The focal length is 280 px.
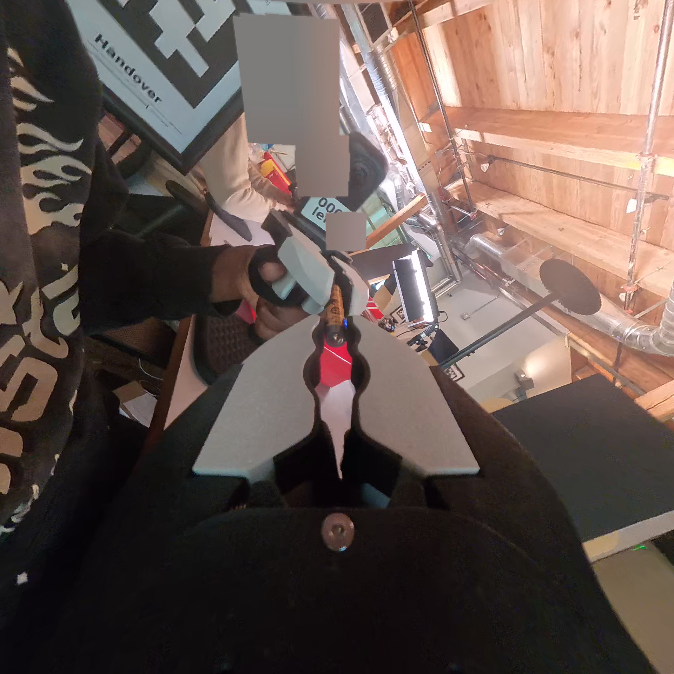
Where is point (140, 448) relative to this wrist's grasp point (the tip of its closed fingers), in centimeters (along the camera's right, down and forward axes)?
(-21.1, 12.8, 16.0)

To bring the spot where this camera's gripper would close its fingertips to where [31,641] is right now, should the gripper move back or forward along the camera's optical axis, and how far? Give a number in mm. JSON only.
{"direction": "forward", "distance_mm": 36}

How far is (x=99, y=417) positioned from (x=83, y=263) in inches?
5.94

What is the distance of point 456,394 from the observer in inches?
3.33

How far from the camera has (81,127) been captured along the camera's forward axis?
0.226 m

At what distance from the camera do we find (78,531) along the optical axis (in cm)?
21.5

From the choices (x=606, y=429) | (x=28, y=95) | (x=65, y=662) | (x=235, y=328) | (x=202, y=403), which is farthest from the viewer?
(x=606, y=429)

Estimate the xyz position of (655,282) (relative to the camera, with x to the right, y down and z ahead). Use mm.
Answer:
(3009, -512, 2671)

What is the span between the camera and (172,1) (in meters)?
0.358

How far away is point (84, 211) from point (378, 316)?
3205mm

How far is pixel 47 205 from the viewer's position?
23.6 centimetres

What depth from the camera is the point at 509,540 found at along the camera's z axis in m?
0.052

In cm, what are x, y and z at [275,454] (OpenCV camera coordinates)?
(-1.5, 2.8, 6.7)

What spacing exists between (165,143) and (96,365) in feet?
1.548

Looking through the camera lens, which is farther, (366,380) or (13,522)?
(13,522)

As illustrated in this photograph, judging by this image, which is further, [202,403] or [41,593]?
[41,593]

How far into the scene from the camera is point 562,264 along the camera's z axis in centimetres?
162.8

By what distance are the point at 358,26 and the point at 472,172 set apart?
275.2 centimetres

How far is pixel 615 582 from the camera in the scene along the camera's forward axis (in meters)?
4.494

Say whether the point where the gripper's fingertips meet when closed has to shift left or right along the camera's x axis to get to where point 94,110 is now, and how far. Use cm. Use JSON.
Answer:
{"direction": "left", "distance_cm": 19.5}

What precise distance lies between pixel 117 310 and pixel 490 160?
5.272 meters

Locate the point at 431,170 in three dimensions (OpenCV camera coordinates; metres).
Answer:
(1.619, -2.846, 4.822)

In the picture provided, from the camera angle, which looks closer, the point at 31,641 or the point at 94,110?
the point at 31,641

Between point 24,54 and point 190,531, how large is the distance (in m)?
0.327

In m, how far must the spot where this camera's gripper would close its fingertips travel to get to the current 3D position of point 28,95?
0.281

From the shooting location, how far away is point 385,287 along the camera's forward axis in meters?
3.270

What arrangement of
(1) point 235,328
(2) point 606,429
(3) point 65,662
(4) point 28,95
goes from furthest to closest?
(2) point 606,429
(1) point 235,328
(4) point 28,95
(3) point 65,662
